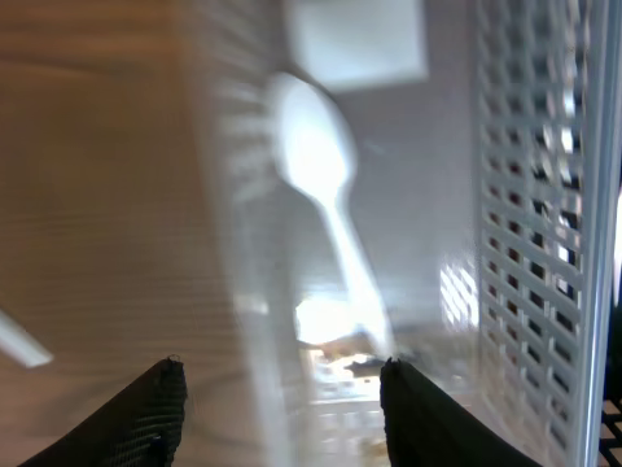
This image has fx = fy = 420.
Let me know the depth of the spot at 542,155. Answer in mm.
180
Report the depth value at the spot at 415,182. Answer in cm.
23.8
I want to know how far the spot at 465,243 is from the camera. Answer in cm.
24.7
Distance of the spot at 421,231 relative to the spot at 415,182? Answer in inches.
1.1
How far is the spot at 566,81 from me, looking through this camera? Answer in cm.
16.0
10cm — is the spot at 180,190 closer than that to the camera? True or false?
false
